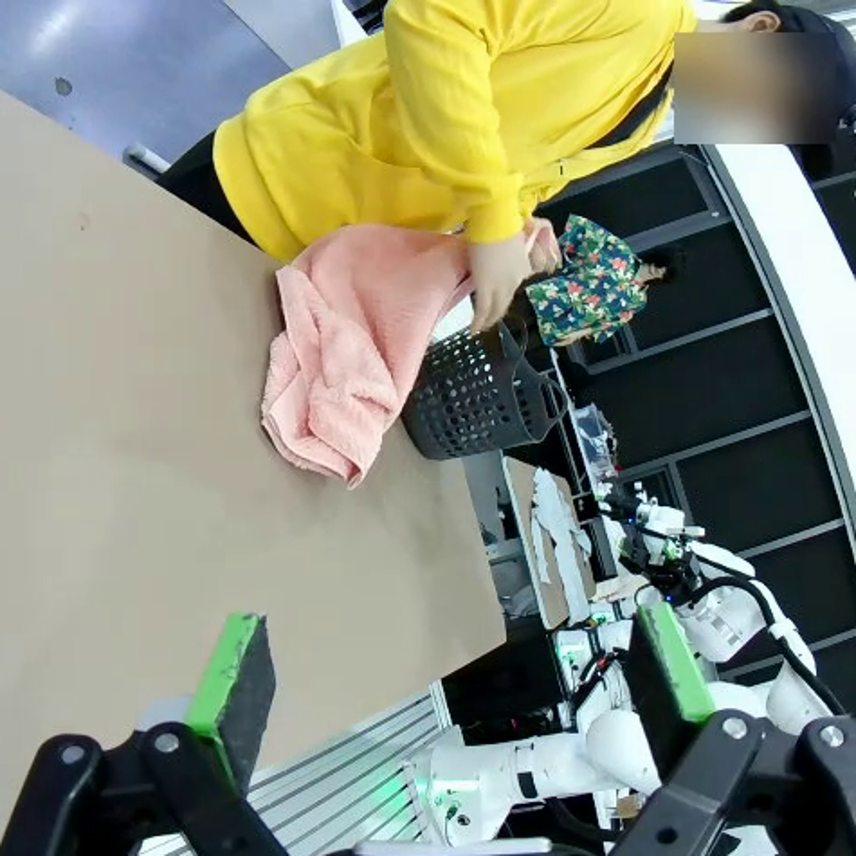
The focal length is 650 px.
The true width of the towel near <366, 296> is 20.0 cm.
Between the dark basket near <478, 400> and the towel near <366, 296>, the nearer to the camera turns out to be the towel.
